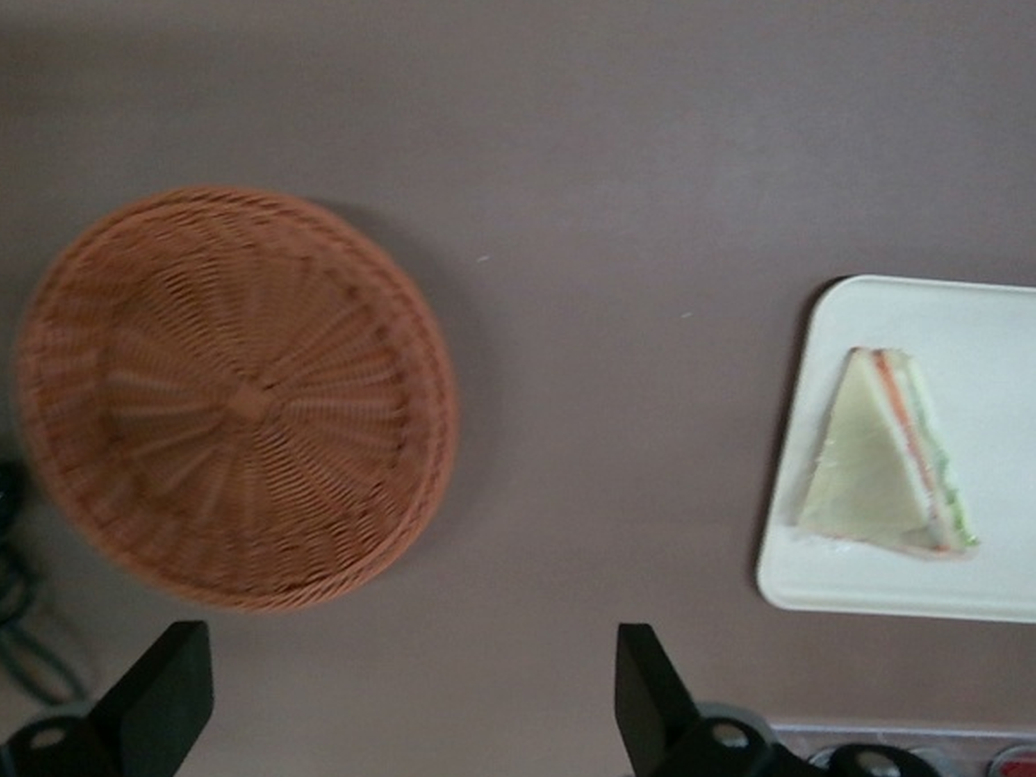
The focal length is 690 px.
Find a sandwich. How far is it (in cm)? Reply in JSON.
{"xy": [885, 466], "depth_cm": 52.2}
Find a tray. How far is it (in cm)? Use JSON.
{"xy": [986, 339], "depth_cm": 49.6}
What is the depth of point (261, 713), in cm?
58.7
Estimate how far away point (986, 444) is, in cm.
51.8
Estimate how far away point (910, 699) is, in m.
0.586
